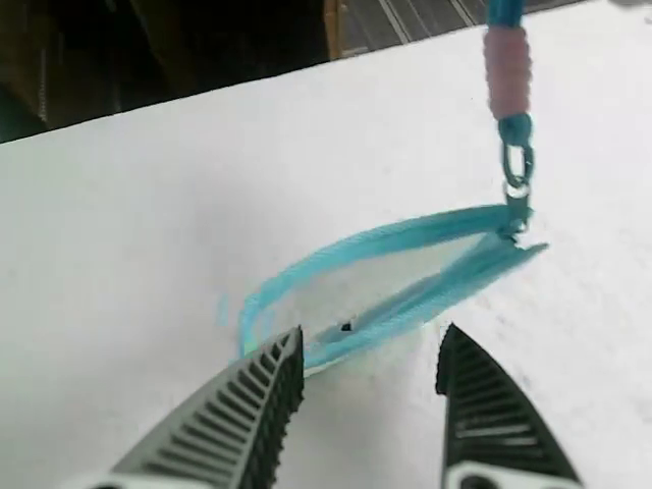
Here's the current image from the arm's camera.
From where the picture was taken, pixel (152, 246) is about 380 mm away.
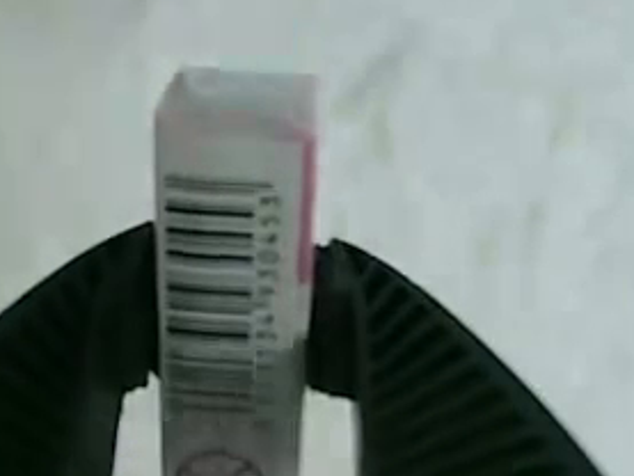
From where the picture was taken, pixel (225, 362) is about 127 mm away.
